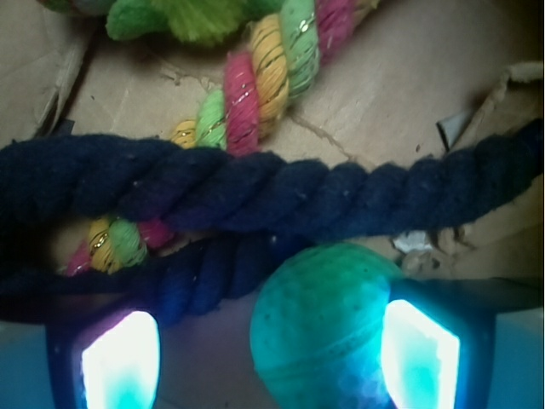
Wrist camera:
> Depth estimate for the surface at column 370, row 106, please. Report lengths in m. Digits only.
0.078
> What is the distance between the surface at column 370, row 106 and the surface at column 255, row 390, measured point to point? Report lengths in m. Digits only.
0.087
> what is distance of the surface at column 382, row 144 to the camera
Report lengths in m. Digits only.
0.078
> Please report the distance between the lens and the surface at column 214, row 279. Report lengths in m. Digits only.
0.069
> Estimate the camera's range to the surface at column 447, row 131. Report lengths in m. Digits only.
0.079
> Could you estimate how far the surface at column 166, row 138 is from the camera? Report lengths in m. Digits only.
0.075
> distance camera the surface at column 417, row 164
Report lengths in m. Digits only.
0.069
